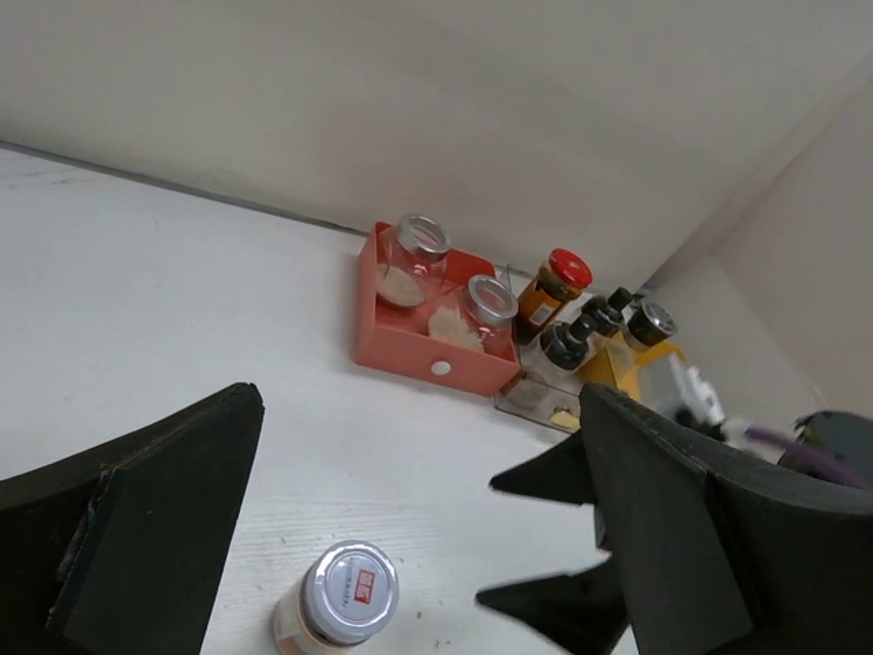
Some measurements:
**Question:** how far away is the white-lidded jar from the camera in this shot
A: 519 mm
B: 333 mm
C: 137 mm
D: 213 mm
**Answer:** B

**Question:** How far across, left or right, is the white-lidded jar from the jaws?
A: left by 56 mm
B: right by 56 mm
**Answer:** A

